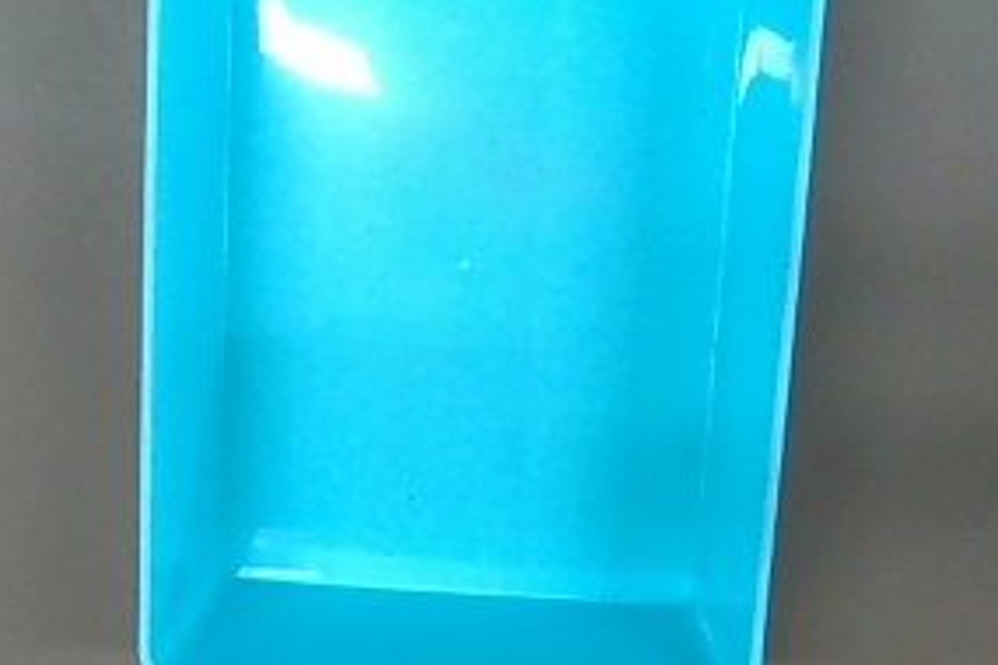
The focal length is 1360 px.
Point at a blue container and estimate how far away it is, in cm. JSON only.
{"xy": [484, 103], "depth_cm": 58.6}
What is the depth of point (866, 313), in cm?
59.6
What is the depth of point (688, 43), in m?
0.578
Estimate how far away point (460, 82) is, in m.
0.585
